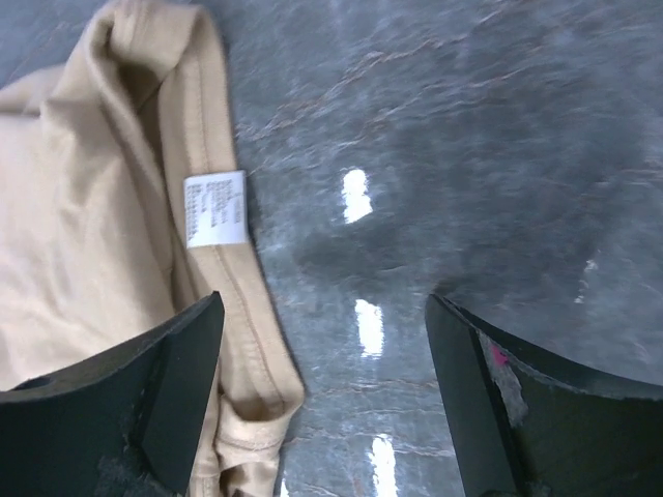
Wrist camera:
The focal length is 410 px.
- If a marble started at the tan cloth seen at (105, 132) and rolled straight toward the left edge of the photo, would it cross the photo's centre line?
= no
- Compared with the spot now at the image centre, does the tan cloth seen at (105, 132) slip out of the picture later or earlier when the camera turns right?
= earlier
